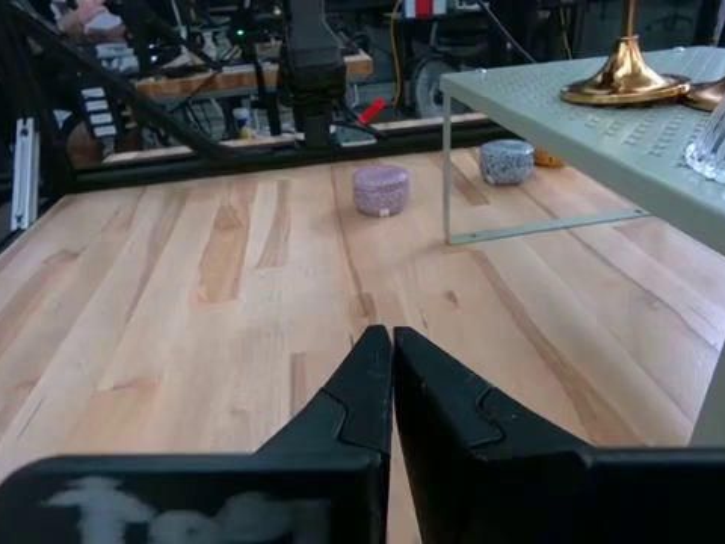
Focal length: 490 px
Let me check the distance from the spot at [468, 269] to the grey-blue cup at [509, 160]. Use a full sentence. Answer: The Euclidean distance from the spot at [468, 269] to the grey-blue cup at [509, 160] measures 20.1cm.
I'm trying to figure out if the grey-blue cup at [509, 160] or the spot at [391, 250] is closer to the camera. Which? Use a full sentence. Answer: The nearer to the camera, of the grey-blue cup at [509, 160] and the spot at [391, 250], is the spot at [391, 250].
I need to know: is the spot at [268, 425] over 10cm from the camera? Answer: yes
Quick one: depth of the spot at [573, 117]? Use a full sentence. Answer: The range from the camera to the spot at [573, 117] is 25.6cm.
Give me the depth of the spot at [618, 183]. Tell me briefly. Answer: Measured from the camera, the spot at [618, 183] is 19.3cm away.
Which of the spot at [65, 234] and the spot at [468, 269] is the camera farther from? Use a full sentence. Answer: Of the spot at [65, 234] and the spot at [468, 269], the camera is farther from the spot at [65, 234].
